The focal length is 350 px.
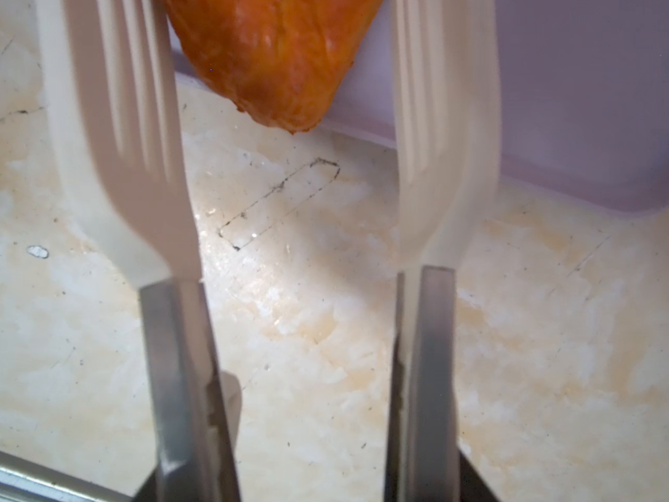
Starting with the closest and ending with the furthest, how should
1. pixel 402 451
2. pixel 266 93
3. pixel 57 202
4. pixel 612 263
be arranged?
pixel 402 451 → pixel 266 93 → pixel 57 202 → pixel 612 263

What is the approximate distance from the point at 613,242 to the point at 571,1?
0.108 meters

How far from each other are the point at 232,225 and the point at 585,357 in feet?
0.661

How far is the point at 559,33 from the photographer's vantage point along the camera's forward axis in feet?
0.450

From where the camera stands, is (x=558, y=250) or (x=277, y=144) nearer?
(x=277, y=144)

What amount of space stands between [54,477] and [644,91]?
32.7cm

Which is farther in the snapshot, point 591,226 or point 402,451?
point 591,226

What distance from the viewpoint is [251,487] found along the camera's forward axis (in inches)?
8.16

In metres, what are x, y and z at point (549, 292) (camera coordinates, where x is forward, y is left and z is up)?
(0.189, -0.107, -0.019)

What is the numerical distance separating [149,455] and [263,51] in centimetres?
19.6

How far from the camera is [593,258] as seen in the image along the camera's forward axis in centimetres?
18.5

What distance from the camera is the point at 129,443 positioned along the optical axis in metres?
0.182

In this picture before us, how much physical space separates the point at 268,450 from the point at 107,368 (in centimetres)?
9.4

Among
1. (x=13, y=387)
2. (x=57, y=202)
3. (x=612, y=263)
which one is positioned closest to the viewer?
(x=57, y=202)

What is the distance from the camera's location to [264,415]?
0.620ft

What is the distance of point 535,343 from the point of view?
0.657ft

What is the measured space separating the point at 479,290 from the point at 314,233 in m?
0.087

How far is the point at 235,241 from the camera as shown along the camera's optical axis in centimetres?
15.0

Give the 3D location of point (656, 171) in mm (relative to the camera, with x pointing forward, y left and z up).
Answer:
(168, -143, 34)

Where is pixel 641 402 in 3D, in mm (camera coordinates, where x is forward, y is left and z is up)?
(232, -181, -83)

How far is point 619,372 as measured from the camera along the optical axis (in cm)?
21.9

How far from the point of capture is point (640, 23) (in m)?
0.141

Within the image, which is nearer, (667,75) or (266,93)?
(266,93)
